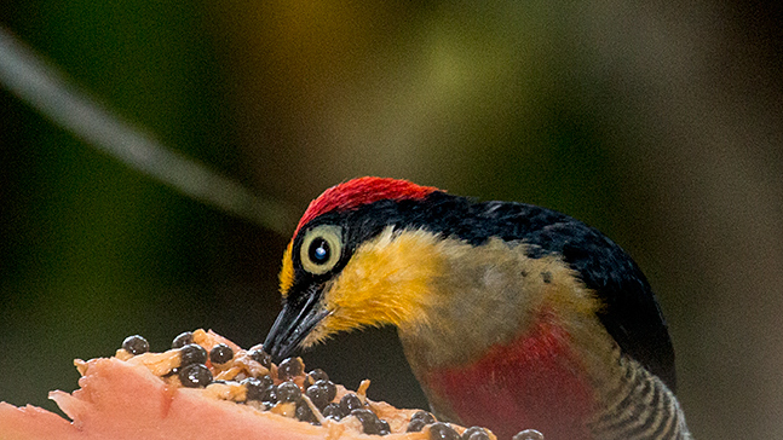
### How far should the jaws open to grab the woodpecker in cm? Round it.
5 cm.

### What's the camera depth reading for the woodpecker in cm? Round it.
31 cm.

